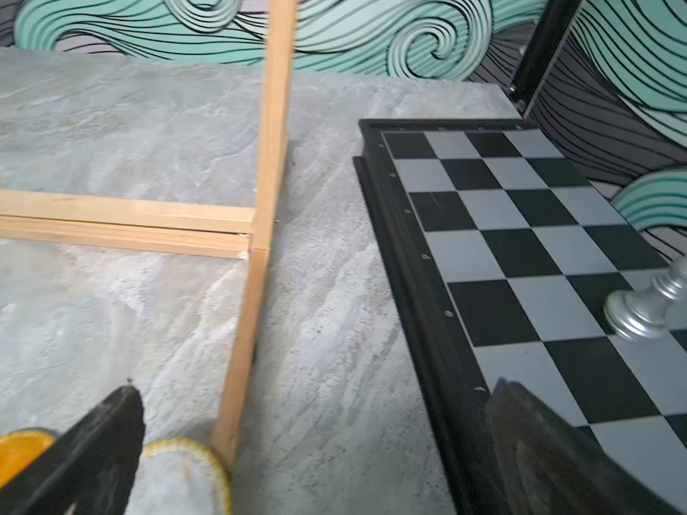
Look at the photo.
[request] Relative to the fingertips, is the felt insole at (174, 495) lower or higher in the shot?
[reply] lower
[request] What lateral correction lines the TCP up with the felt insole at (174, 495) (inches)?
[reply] left: 2.6 inches
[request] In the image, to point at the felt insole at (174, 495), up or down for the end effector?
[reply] down
